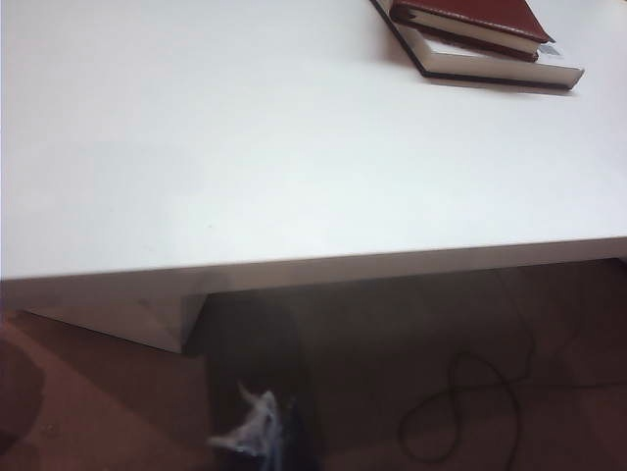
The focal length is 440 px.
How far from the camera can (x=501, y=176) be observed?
1.062 ft

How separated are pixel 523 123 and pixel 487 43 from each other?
0.288ft

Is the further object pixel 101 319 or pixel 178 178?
pixel 101 319

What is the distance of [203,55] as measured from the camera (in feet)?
1.12

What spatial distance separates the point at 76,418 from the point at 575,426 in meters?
1.10

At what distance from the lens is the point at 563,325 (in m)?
1.29

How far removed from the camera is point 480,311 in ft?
4.11

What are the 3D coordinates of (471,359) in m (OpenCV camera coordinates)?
(0.380, 0.312, 1.133)

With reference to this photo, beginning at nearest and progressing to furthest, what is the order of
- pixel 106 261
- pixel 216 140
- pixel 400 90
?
pixel 106 261, pixel 216 140, pixel 400 90

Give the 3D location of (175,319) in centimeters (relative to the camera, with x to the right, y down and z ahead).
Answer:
(-27.8, 15.7, 84.9)

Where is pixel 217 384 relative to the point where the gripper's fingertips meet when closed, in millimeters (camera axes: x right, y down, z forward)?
(-212, 273, 847)

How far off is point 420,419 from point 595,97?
2.529ft

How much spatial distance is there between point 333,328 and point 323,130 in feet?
2.76

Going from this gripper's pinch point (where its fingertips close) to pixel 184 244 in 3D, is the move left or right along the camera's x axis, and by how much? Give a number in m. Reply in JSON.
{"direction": "left", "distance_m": 0.059}

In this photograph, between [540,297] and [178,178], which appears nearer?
[178,178]

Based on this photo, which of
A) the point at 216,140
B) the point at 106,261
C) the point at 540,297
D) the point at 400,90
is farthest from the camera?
the point at 540,297

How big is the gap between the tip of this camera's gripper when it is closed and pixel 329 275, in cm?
15.0

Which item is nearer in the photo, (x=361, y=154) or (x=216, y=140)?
(x=216, y=140)

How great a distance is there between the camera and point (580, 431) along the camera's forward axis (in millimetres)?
1064

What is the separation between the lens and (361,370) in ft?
3.42

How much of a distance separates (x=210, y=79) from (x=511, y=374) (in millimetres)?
1088

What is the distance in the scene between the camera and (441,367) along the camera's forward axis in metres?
1.10

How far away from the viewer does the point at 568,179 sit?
0.34 m

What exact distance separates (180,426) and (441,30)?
0.82m

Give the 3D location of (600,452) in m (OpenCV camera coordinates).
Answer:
(0.648, 0.503, 1.034)

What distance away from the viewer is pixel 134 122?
0.27 metres

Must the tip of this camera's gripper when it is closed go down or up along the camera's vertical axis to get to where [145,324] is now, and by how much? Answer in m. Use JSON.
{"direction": "down", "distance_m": 0.132}
